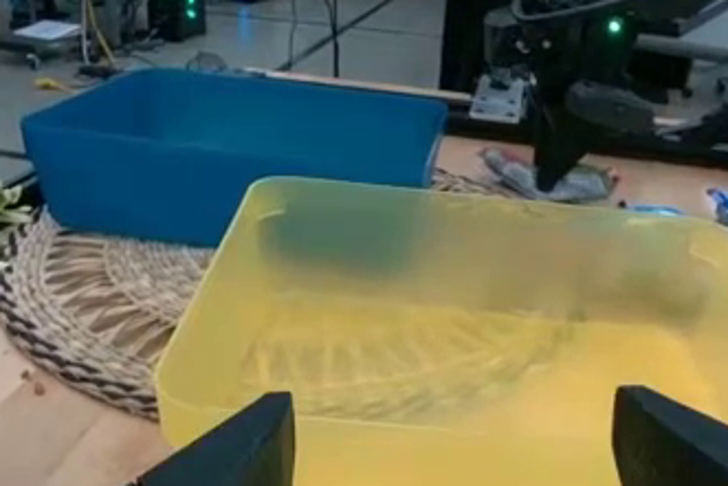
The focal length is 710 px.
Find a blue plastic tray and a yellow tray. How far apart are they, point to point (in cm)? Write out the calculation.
Blue plastic tray: at (150, 150), depth ≈ 42.4 cm
Yellow tray: at (454, 315), depth ≈ 41.3 cm
Difference in the image plane ≈ 20.5 cm
Depth difference = 42.4 - 41.3 = 1.1 cm
Distance = √(difference in the image plane² + depth difference²) = √(20.5² + 1.1²) = 20.5 cm
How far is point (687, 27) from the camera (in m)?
0.999
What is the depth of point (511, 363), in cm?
37.8
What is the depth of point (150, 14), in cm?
435.4
